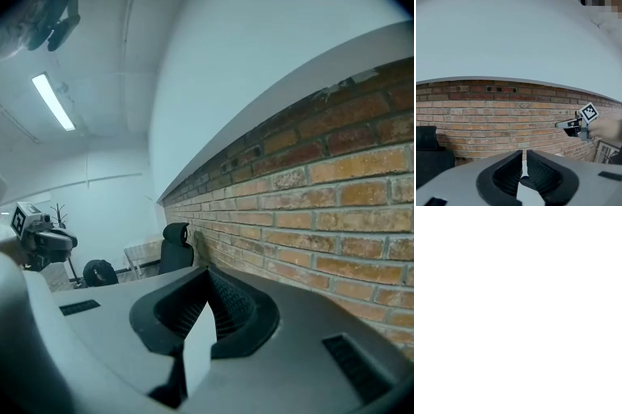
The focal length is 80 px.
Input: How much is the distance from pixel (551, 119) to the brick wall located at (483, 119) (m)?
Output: 0.588
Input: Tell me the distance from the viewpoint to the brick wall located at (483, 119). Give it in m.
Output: 0.583
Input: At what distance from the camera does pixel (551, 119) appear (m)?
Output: 0.707
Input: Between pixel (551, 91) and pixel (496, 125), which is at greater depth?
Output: pixel (551, 91)
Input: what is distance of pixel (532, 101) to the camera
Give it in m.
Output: 0.670
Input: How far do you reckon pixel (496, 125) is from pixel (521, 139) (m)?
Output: 0.237
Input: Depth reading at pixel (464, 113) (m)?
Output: 0.553
